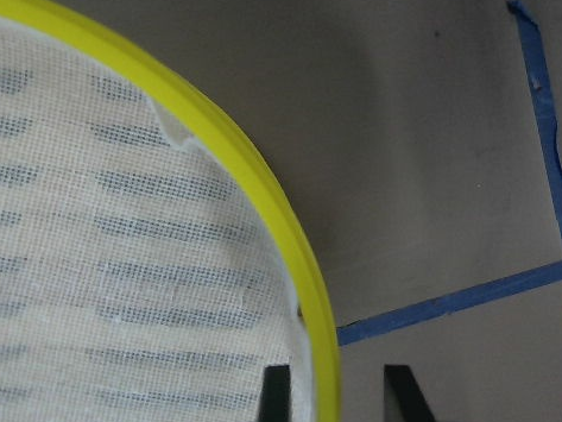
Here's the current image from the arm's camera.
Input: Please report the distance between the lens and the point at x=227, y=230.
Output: 16.8 cm.
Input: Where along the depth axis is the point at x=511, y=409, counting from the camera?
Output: 28.3 cm.
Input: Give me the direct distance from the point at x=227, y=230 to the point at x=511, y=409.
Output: 20.2 cm.
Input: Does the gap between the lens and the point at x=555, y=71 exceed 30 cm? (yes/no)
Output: No.
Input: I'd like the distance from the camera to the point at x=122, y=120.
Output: 16.2 cm.
